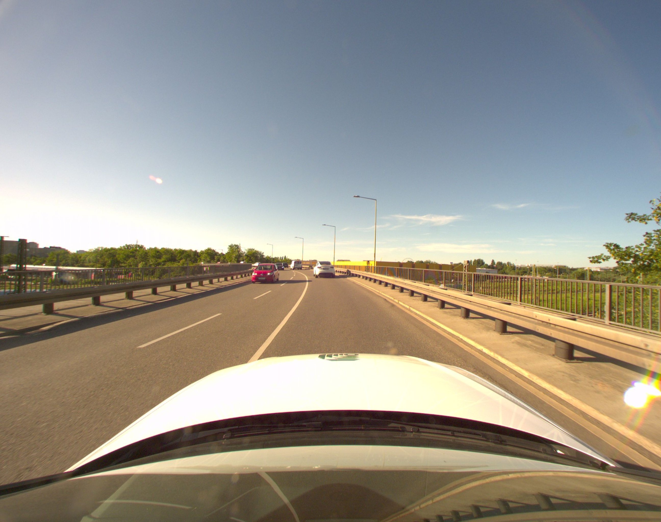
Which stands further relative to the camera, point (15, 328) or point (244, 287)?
point (244, 287)

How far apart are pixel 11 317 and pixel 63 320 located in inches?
43.6

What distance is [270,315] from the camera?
22.7 ft

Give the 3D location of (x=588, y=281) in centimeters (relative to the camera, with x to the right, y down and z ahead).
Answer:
(597, 50, 582)

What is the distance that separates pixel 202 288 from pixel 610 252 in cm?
1772

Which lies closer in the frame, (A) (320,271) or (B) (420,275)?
(B) (420,275)

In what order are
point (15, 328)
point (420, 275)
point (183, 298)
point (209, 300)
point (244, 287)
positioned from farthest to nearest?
1. point (420, 275)
2. point (244, 287)
3. point (183, 298)
4. point (209, 300)
5. point (15, 328)

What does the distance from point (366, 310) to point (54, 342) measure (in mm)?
6940

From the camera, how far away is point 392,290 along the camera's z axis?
11978 millimetres

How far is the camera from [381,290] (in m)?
12.2

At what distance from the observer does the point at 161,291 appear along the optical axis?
11.6 metres

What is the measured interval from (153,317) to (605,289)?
439 inches

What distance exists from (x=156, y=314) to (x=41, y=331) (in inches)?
87.3

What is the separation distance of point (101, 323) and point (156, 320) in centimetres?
129

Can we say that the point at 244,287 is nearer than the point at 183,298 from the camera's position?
No

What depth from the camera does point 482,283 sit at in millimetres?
9812

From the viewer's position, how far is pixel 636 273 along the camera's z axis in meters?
8.80

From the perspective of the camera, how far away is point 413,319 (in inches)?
247

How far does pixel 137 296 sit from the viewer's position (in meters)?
10.2

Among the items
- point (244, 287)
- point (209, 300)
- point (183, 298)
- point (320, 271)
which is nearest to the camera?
point (209, 300)

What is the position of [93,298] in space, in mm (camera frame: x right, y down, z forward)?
(-8066, 1294, 8256)

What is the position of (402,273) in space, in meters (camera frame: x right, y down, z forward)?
(5.24, 1.08, 19.20)

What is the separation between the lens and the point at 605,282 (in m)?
5.46
